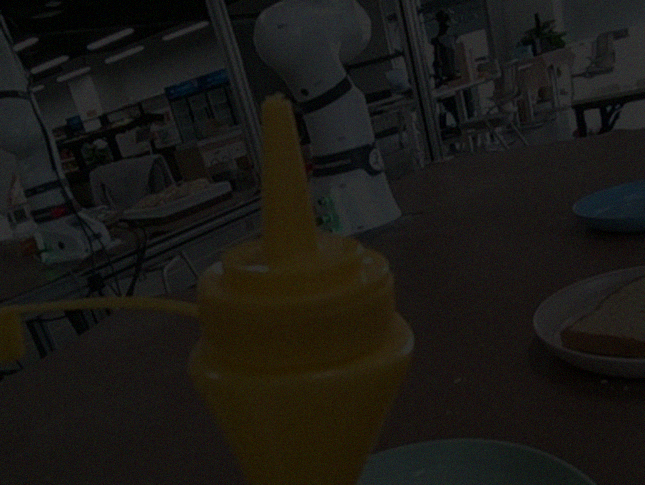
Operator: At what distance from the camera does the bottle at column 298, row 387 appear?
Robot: Approx. 0.110 m
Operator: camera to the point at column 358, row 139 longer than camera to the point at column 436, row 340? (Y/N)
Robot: Y
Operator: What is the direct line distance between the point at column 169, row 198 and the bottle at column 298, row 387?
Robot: Approx. 2.050 m
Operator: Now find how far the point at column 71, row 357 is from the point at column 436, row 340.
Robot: Approx. 0.533 m
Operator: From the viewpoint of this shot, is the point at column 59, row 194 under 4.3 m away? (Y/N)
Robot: Y
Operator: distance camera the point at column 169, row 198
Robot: Approx. 2.099 m
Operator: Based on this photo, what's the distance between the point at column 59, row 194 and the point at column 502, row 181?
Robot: Approx. 1.154 m
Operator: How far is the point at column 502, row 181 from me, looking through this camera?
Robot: Approx. 1.289 m
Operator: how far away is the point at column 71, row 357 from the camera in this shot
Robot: Approx. 0.896 m
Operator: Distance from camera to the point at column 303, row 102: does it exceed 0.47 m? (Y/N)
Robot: Y
